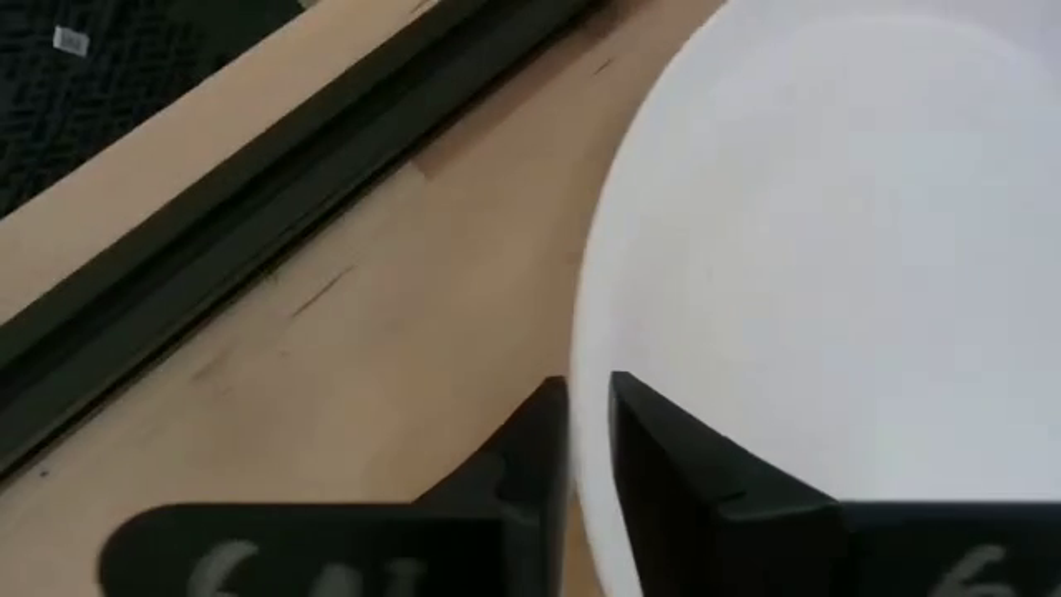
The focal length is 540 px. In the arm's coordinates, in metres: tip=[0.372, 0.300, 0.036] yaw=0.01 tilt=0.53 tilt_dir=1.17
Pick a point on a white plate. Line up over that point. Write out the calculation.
White plate: pixel (819, 292)
Spot straight below the gripper: (566, 396)
Gap right in the image ≈ 0.066 m
Gap up in the image ≈ 0.025 m
Image right, in the arm's axes = (cos(yaw), sin(yaw)) = (cos(0.01), sin(0.01)) = (1.000, 0.010)
Image up, in the arm's axes = (-sin(yaw), cos(yaw)) = (-0.010, 1.000)
Move = gap right × image right + gap up × image up = 0.066 × (1.000, 0.010) + 0.025 × (-0.010, 1.000) = (0.066, 0.026) m
Goal = tip + move = (0.372, 0.300) + (0.066, 0.026) = (0.438, 0.326) m
Distance to move = √(0.066² + 0.026²) = 0.071 m
Lined up already (within 0.02 m)? 0.071 ≥ 0.02, so no
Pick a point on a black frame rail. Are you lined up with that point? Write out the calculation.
Black frame rail: pixel (120, 312)
Spot straight below the gripper: (566, 396)
Gap right in the image ≈ -0.086 m
Gap up in the image ≈ 0.016 m
Image right, in the arm's axes = (cos(yaw), sin(yaw)) = (cos(0.01), sin(0.01)) = (1.000, 0.010)
Image up, in the arm's axes = (-sin(yaw), cos(yaw)) = (-0.010, 1.000)
Move = gap right × image right + gap up × image up = -0.086 × (1.000, 0.010) + 0.016 × (-0.010, 1.000) = (-0.086, 0.015) m
Goal = tip + move = (0.372, 0.300) + (-0.086, 0.015) = (0.286, 0.315) m
Distance to move = √((-0.086)² + 0.015²) = 0.087 m
Lined up (within 0.02 m)? 0.087 ≥ 0.02, so no
